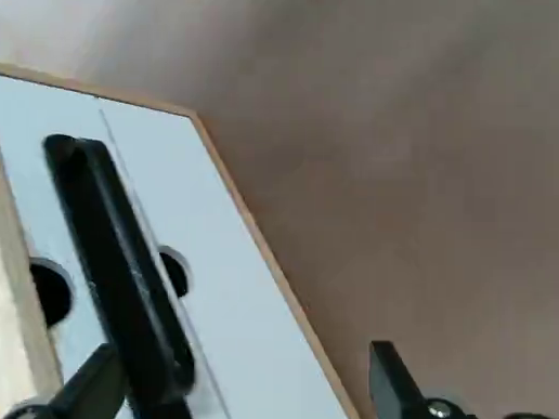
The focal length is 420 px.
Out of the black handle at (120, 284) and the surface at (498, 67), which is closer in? The black handle at (120, 284) is the nearer one.
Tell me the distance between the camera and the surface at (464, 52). Looks like 273 mm.
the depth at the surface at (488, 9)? Roughly 264 mm from the viewpoint.
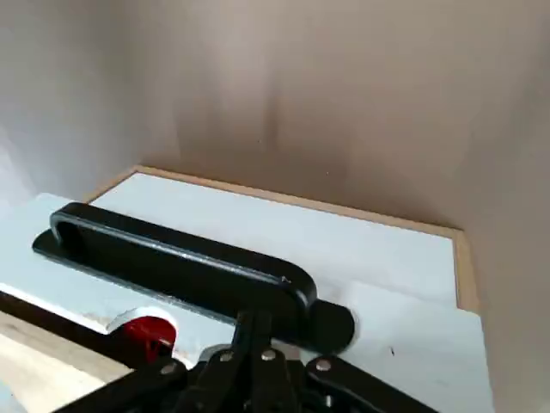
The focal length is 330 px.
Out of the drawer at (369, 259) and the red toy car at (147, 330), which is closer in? The red toy car is the nearer one.
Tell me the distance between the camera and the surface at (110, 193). Looks like 333 mm.
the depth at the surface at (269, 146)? Roughly 304 mm from the viewpoint.
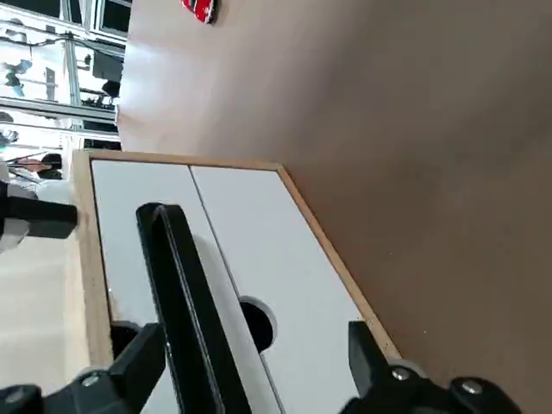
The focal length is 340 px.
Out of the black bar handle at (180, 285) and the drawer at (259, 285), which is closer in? The black bar handle is the nearer one.
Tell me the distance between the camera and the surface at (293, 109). Looks like 370 mm.
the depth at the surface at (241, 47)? Roughly 466 mm from the viewpoint.
